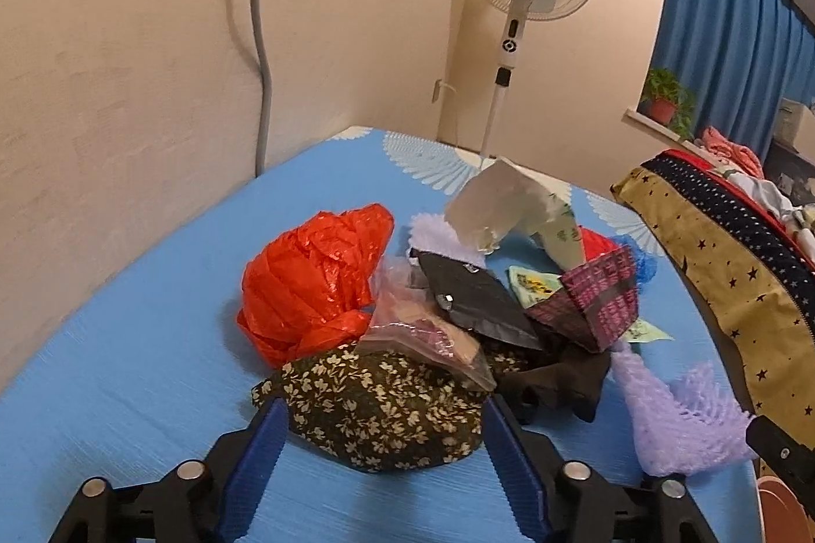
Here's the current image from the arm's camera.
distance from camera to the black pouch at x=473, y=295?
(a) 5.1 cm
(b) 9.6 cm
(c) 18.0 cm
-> (c)
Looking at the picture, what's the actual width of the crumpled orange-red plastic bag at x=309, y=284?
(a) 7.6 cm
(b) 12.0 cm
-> (a)
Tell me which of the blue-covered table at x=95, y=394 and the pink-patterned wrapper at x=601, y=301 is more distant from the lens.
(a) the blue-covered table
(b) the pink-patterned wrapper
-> (b)
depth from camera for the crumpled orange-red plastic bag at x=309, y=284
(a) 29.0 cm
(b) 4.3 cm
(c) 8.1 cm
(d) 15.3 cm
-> (d)
